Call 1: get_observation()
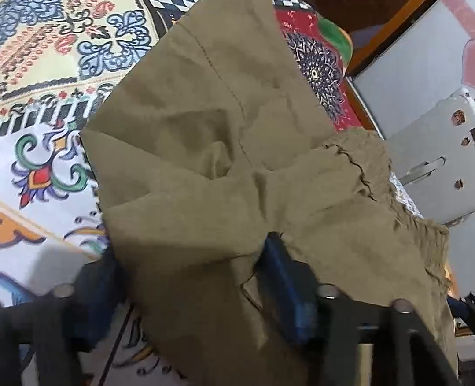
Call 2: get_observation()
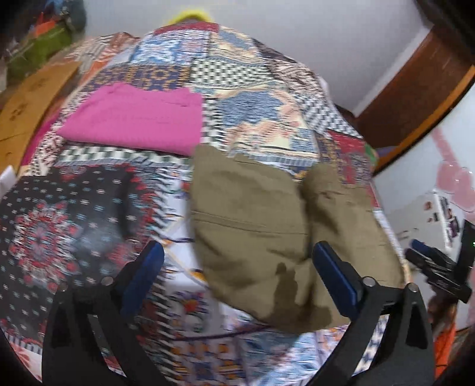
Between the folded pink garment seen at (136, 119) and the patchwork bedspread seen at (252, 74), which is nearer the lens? The folded pink garment
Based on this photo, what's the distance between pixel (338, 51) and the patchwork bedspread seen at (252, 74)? 150 centimeters
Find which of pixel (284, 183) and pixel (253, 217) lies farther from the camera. Pixel (284, 183)
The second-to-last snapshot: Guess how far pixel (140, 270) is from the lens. 9 centimeters
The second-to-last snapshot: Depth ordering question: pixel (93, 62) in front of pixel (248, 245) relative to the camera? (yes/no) No
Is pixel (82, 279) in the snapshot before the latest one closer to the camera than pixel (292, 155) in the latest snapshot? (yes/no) Yes
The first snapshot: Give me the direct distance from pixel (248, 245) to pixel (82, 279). 6 centimeters
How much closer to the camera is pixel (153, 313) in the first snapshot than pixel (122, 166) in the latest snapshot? 9 centimeters
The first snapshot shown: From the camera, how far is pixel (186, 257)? 9 centimeters
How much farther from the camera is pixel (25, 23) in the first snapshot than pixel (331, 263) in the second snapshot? 3 centimeters
